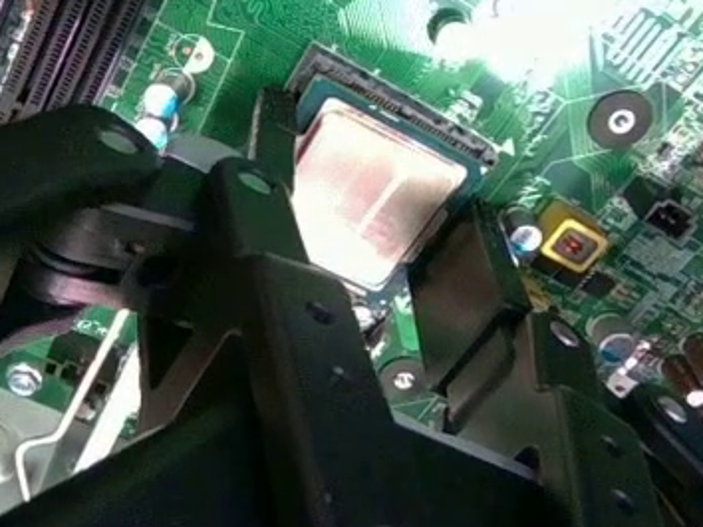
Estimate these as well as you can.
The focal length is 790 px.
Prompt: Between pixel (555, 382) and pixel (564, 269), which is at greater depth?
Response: pixel (564, 269)

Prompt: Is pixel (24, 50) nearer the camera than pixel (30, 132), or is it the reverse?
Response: pixel (30, 132)

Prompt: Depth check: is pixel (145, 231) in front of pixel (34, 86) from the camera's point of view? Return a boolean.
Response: true

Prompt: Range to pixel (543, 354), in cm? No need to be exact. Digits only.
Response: 12

